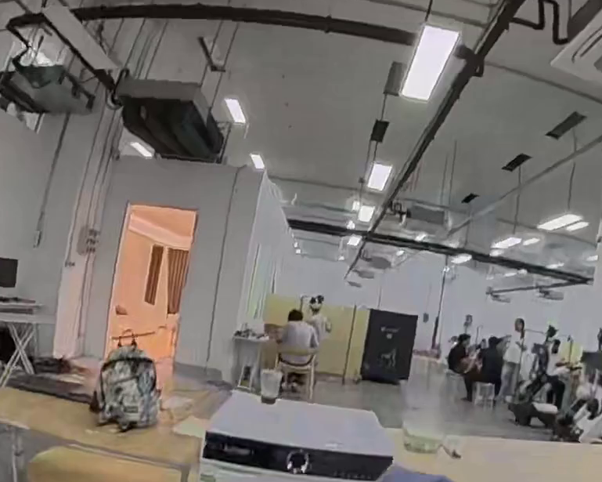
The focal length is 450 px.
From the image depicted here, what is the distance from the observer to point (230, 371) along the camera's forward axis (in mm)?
5983

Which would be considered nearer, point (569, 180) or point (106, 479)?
point (106, 479)

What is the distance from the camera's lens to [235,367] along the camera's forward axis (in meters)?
6.015

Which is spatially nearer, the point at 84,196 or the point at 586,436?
the point at 586,436

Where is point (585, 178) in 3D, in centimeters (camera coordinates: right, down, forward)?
(490.5, -130.3, 675.7)

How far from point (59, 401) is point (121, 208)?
17.134 ft

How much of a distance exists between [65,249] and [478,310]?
270.31 inches

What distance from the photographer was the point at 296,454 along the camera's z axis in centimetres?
117.1

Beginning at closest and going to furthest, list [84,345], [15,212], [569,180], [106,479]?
1. [106,479]
2. [15,212]
3. [84,345]
4. [569,180]

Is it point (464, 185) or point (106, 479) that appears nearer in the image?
point (106, 479)

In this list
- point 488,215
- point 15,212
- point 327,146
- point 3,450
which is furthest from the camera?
point 327,146

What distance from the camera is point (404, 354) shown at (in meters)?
7.439

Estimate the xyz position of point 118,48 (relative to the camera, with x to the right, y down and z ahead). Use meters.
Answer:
(-2.568, -2.706, 5.634)

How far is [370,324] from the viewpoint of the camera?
24.811 feet

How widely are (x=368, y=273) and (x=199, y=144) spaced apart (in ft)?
12.816

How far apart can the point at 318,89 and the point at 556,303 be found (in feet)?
19.205

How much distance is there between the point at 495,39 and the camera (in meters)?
3.248

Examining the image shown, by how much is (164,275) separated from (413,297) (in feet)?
14.457

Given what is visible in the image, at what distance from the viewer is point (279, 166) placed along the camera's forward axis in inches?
383.47

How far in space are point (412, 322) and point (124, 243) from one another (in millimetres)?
4935

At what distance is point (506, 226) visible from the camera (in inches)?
322.52

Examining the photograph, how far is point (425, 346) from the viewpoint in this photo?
305.38 inches

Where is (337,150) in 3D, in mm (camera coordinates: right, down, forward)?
(731, -1924, 9319)
